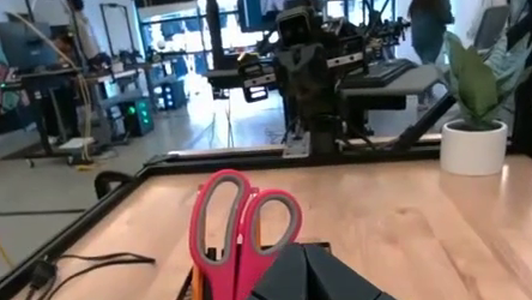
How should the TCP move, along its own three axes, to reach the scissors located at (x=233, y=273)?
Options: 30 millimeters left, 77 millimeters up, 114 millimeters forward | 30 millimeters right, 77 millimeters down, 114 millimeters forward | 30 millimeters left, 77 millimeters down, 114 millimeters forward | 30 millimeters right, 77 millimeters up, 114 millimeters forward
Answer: 30 millimeters left, 77 millimeters down, 114 millimeters forward
